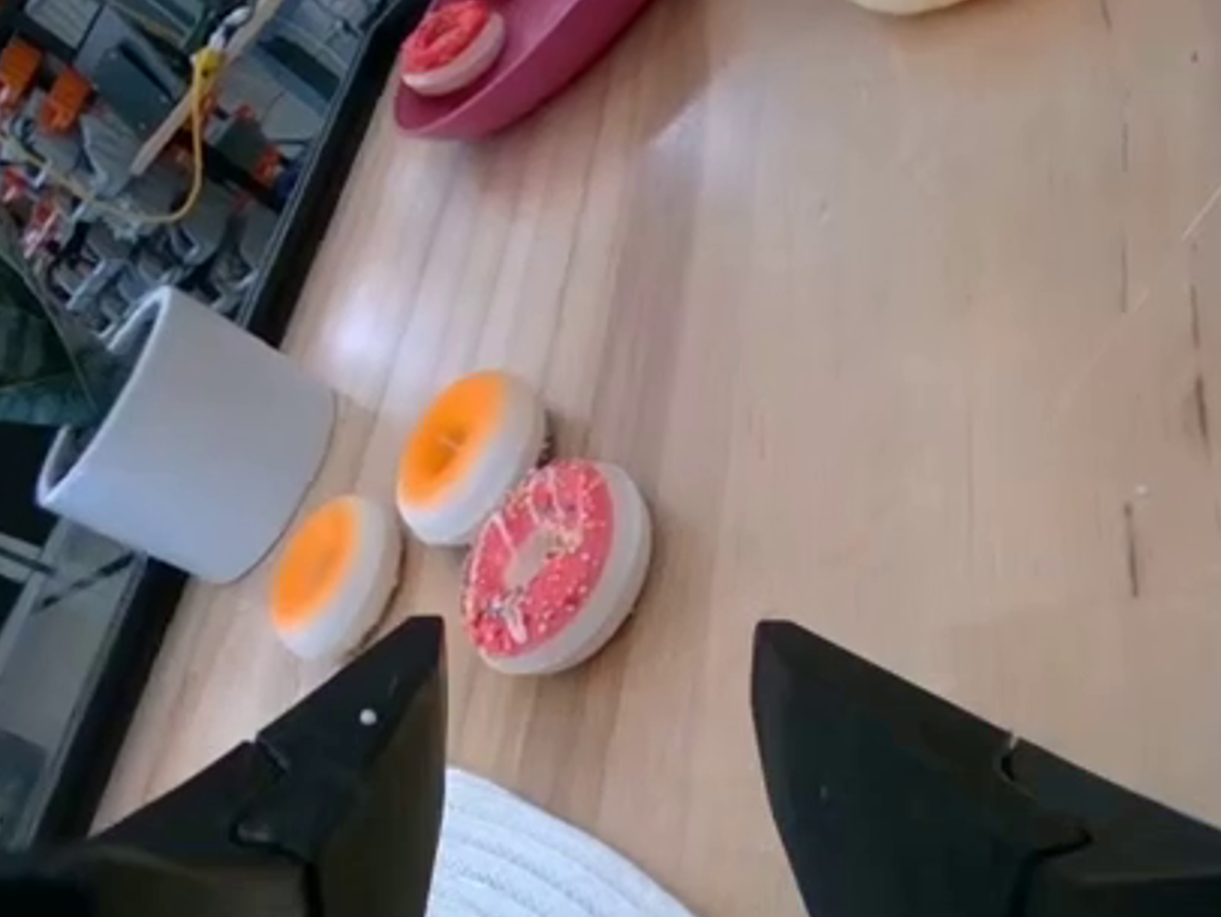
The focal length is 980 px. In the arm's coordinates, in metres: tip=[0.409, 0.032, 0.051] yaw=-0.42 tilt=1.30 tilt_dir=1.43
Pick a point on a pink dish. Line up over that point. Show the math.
Pink dish: at (572, 10)
Spot straight below the gripper: (876, 852)
Error right in the picture ≈ 0.001 m
Error up in the picture ≈ 0.277 m
Picture right, in the arm's axes = (cos(yaw), sin(yaw)) = (cos(-0.42), sin(-0.42)) = (0.913, -0.408)
Picture up, in the arm's axes = (-sin(yaw), cos(yaw)) = (0.408, 0.913)
Move = error right × picture right + error up × picture up = 0.001 × (0.913, -0.408) + 0.277 × (0.408, 0.913) = (0.114, 0.252) m
Goal = tip + move = (0.409, 0.032) + (0.114, 0.252) = (0.523, 0.284) m
Distance to move = √(0.114² + 0.252²) = 0.277 m
Lined up to begin with (within 0.02 m)? 0.277 ≥ 0.02, so no
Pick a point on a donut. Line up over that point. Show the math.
Donut: at (557, 557)
Spot straight below the gripper: (876, 852)
Error right in the picture ≈ -0.039 m
Error up in the picture ≈ 0.071 m
Picture right, in the arm's axes = (cos(yaw), sin(yaw)) = (cos(-0.42), sin(-0.42)) = (0.913, -0.408)
Picture up, in the arm's axes = (-sin(yaw), cos(yaw)) = (0.408, 0.913)
Move = error right × picture right + error up × picture up = -0.039 × (0.913, -0.408) + 0.071 × (0.408, 0.913) = (-0.007, 0.081) m
Goal = tip + move = (0.409, 0.032) + (-0.007, 0.081) = (0.402, 0.113) m
Distance to move = √((-0.007)² + 0.081²) = 0.081 m
Lined up to begin with (within 0.02 m)? 0.081 ≥ 0.02, so no
